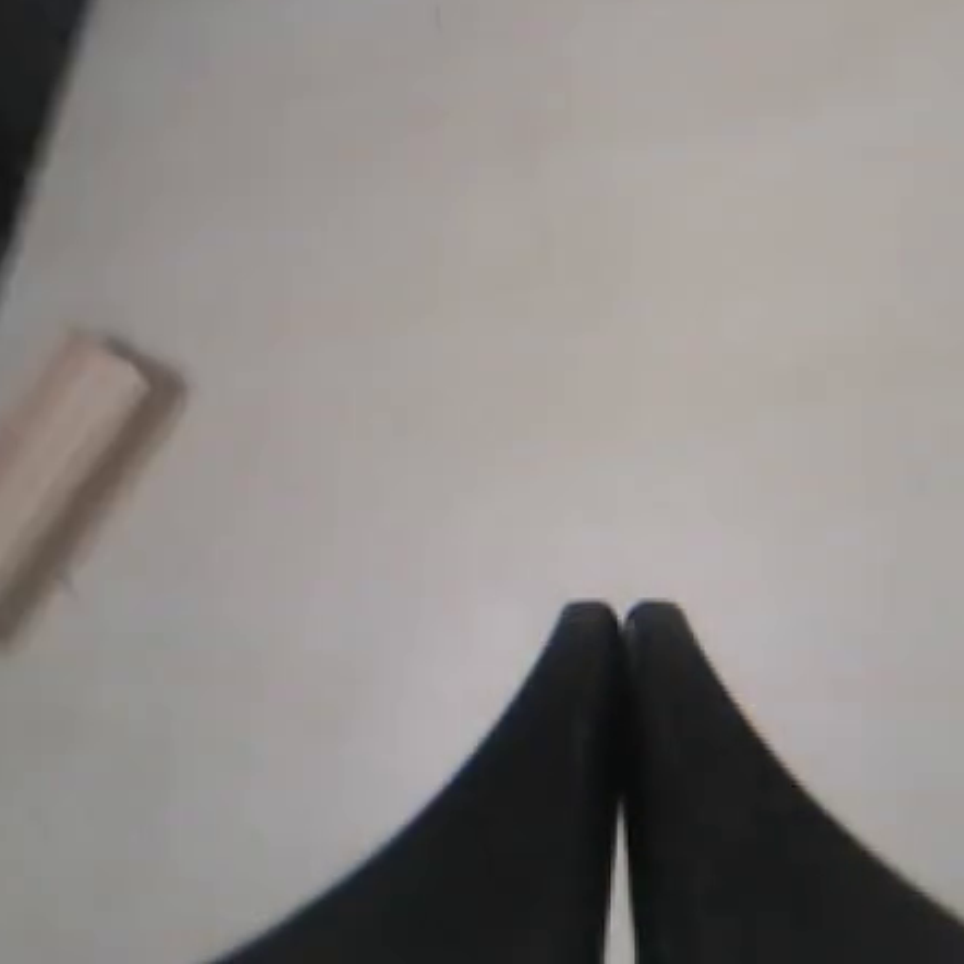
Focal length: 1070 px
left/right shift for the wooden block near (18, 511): 8.1 in to the left
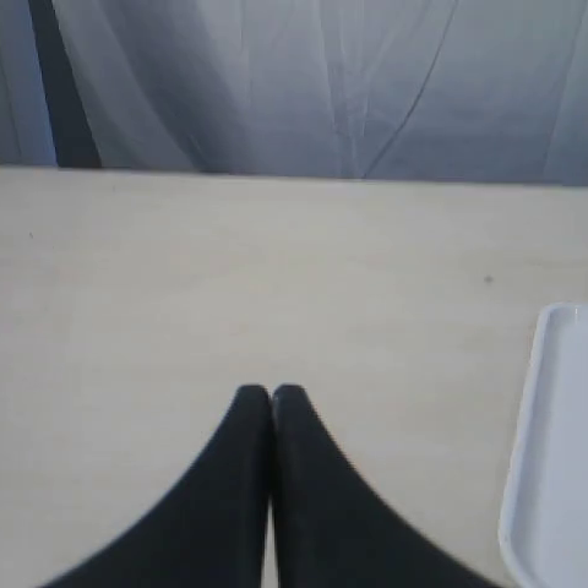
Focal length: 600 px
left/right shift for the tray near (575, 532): 6.1 in to the right
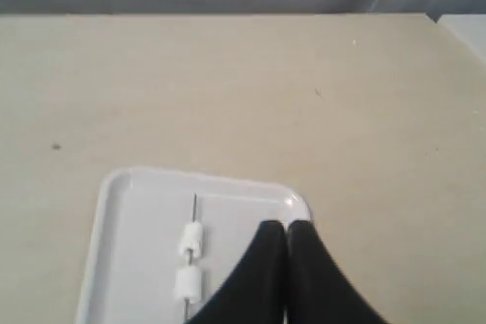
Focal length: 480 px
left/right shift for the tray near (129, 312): 4.4 in to the left
